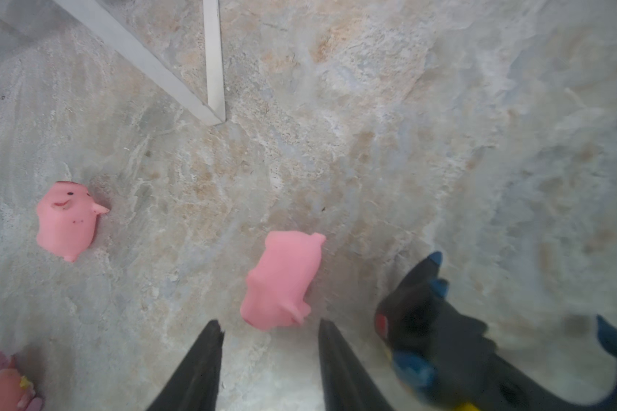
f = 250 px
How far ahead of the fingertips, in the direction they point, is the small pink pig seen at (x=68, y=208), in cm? roughly 7.4 centimetres
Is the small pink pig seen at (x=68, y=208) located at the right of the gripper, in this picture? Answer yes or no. no
